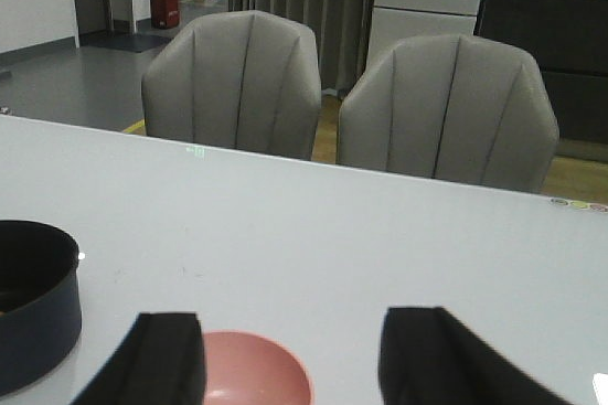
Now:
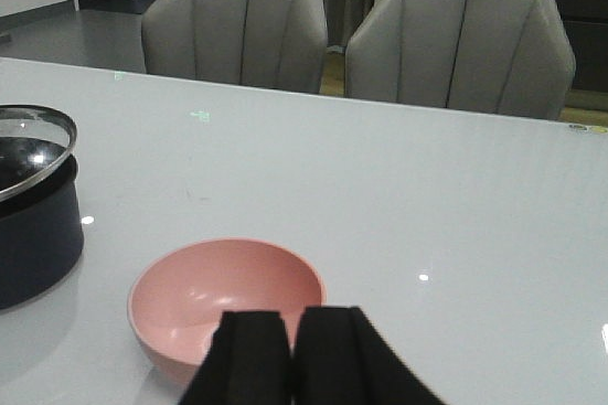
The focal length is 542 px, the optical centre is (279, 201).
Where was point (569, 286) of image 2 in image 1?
[547, 378]
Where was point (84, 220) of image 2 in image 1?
[83, 300]
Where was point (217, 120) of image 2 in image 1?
[214, 188]
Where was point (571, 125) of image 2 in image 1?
[552, 199]
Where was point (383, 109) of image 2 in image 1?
[373, 179]
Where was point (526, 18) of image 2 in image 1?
[512, 87]
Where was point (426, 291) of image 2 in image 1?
hidden
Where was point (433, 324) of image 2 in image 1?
out of view
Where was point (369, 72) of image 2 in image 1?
[361, 133]
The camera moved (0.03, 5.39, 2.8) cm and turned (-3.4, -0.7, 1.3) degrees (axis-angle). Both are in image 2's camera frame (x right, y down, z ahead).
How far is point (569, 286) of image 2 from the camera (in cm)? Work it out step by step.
Match in image 1: (547, 378)
Lens distortion: small
Corrected for the turn = (547, 378) rotated by (3.4, 0.7, -1.3) degrees = (554, 338)
Disparity in y = 338 - 286 = 52 px
Pixels from centre = 338 - 201 = 137 px
Depth = (focal length * move down - pixels from centre * move ahead) / disparity = (542 * 5.39 - 137 * 2.8) / 52 = (2921.38 - 383.6) / 52 = 2537.78 / 52 = 48.8 cm
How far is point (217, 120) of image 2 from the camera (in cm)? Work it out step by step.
Match in image 1: (214, 188)
Lens distortion: small
Corrected for the turn = (214, 188) rotated by (3.4, 0.7, -1.3) degrees = (220, 157)
Disparity in y = 157 - 120 = 37 px
Pixels from centre = 157 - 201 = -44 px
Depth = (focal length * move down - pixels from centre * move ahead) / disparity = (542 * 5.39 - (-44) * 2.8) / 37 = (2921.38 - (-123.2)) / 37 = 3044.58 / 37 = 82.3 cm
